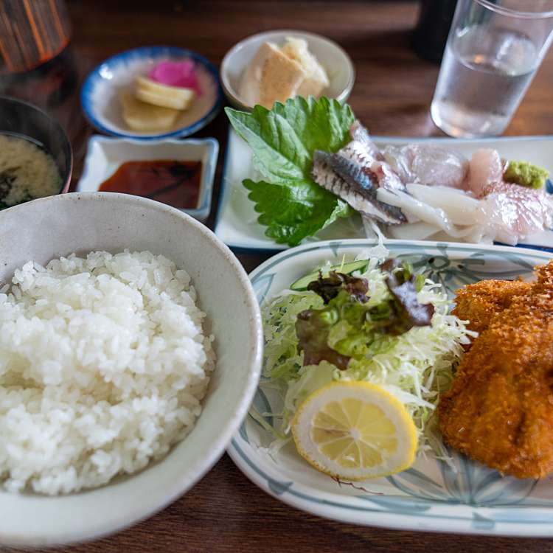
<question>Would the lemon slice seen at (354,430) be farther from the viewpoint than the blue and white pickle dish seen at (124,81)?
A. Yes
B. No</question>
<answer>B.</answer>
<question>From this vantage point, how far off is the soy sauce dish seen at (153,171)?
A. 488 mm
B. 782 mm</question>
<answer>A.</answer>
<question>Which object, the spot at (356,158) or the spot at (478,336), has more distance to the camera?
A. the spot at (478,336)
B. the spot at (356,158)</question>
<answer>B.</answer>
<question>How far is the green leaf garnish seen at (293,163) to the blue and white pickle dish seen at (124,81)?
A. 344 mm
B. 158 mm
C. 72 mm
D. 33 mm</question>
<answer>B.</answer>
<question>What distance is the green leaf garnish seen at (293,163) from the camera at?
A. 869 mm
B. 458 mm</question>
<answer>B.</answer>
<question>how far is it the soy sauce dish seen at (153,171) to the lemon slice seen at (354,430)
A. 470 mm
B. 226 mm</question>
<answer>B.</answer>
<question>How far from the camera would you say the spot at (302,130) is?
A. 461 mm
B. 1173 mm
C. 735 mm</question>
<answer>A.</answer>
